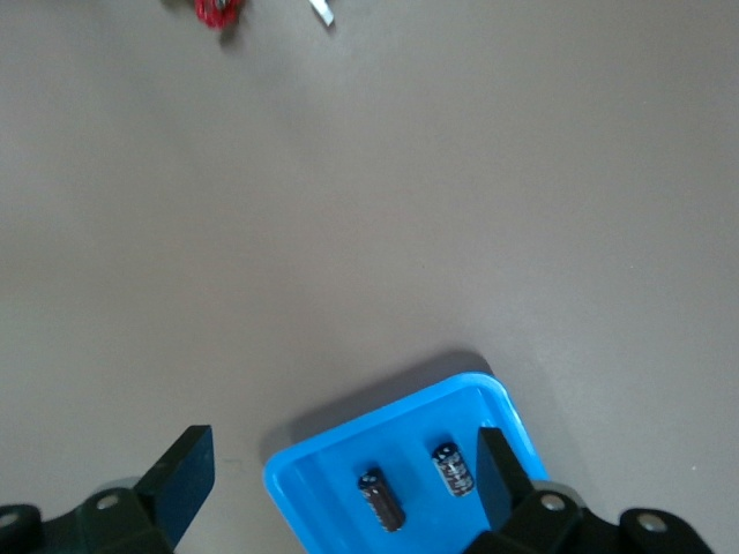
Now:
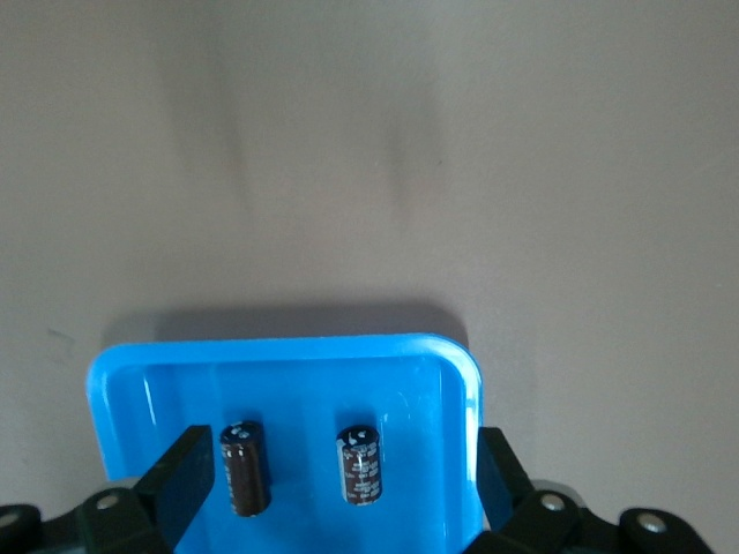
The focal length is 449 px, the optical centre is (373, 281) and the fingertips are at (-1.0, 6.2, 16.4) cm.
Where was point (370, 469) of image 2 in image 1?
[461, 470]
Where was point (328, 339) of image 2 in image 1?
[402, 400]
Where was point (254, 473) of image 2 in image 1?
[389, 501]
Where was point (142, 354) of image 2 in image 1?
[291, 455]
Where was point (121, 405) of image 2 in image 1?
[291, 492]
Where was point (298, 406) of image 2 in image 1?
[399, 448]
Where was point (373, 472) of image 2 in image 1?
[463, 471]
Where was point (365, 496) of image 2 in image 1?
[465, 488]
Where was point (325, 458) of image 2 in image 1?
[429, 474]
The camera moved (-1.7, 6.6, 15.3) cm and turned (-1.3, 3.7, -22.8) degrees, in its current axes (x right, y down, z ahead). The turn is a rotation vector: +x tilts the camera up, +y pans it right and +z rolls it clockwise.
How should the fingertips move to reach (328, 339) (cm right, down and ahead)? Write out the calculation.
In image 1: (402, 400)
Lens distortion: small
With the camera's turn undone = (402, 400) rotated by (1.3, -3.7, 22.8) degrees = (328, 386)
Disparity in y = 386 - 339 = 47 px
Pixels from centre = 386 - 281 = 105 px
Depth = (focal length * move down - pixels from centre * move ahead) / disparity = (449 * 6.6 - 105 * 15.3) / 47 = (2963.4 - 1606.5) / 47 = 1356.9 / 47 = 28.9 cm
Right of the camera = (x - centre x) * depth / focal length = (328 - 373) * 28.9 / 449 = -2.9 cm
Down from the camera = (y - centre y) * depth / focal length = (339 - 281) * 28.9 / 449 = 3.7 cm
From the fingertips = (right, down, depth) - fingertips = (-2.9, 3.7, 28.9) - (-1.0, 6.2, 16.4) = (-1.9, -2.5, 12.5) cm
Would closing now pinch that exact spot? no
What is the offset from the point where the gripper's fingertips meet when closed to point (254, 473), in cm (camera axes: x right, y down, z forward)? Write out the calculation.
In image 1: (389, 501)
Lens distortion: small
With the camera's turn undone = (389, 501) rotated by (1.3, -3.7, 22.8) degrees = (277, 473)
Disparity in x = 277 - 254 = 23 px
Pixels from centre = 277 - 373 = -96 px
Depth = (focal length * move right - pixels from centre * move ahead) / disparity = (449 * (-1.7) - (-96) * 15.3) / 23 = (-763.3 - (-1468.8)) / 23 = 705.5 / 23 = 30.7 cm
Right of the camera = (x - centre x) * depth / focal length = (254 - 373) * 30.7 / 449 = -8.1 cm
Down from the camera = (y - centre y) * depth / focal length = (473 - 281) * 30.7 / 449 = 13.1 cm
From the fingertips = (right, down, depth) - fingertips = (-8.1, 13.1, 30.7) - (-1.0, 6.2, 16.4) = (-7.1, 6.9, 14.3) cm
Would closing now pinch that exact spot? no
